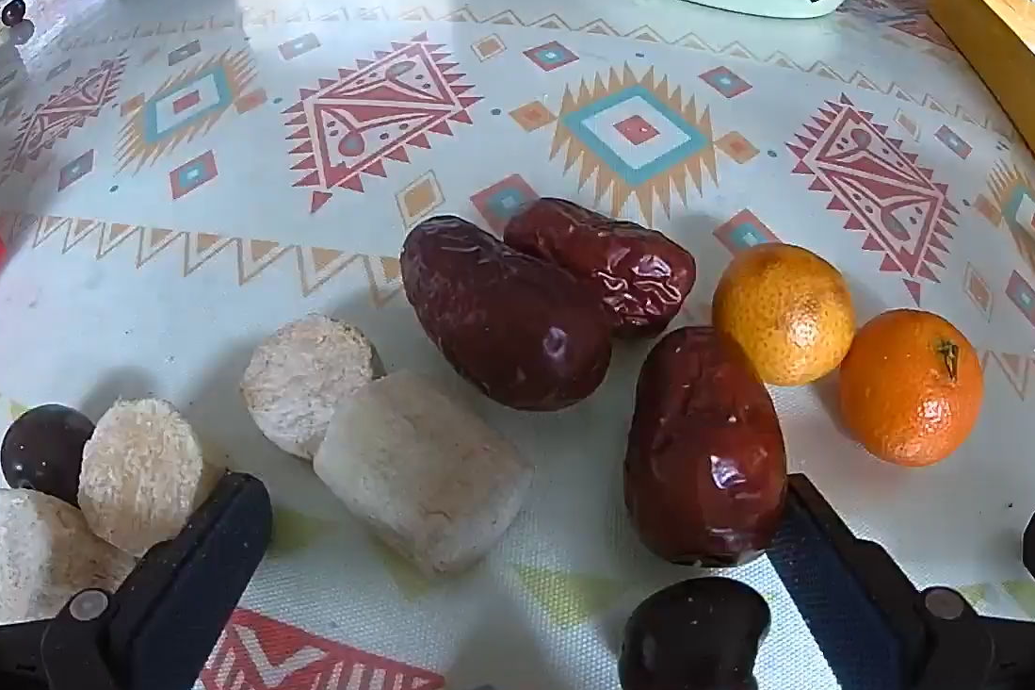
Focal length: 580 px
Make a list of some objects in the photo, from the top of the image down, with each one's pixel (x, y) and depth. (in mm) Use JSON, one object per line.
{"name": "dark red date", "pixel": [642, 278], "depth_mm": 120}
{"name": "dark red date", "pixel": [518, 326], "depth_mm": 107}
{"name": "dark brown round nut", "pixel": [41, 451], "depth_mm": 95}
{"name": "dark red date", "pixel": [705, 467], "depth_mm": 91}

